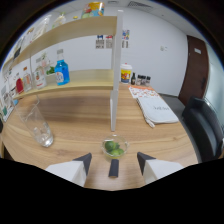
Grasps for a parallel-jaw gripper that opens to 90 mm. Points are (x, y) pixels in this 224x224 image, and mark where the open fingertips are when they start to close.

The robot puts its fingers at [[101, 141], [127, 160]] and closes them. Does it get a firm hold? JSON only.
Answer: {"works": true}

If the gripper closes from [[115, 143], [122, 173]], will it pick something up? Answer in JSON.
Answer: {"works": false, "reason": "finger_hits_object"}

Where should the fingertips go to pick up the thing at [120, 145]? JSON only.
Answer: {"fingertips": [[97, 148], [130, 155]]}

